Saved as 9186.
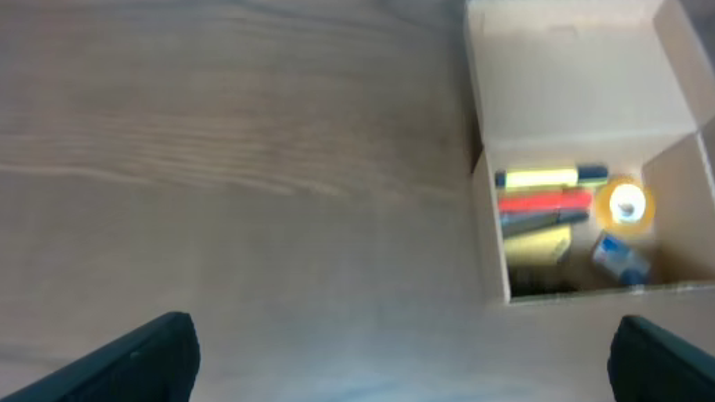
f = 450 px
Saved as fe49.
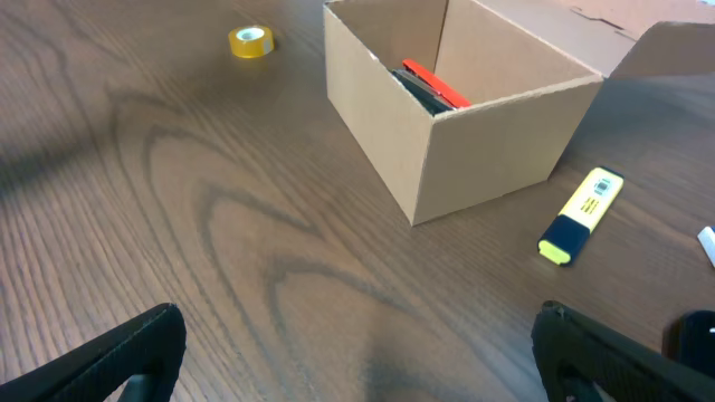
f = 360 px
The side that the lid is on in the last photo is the right.
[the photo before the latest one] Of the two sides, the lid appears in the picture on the right.
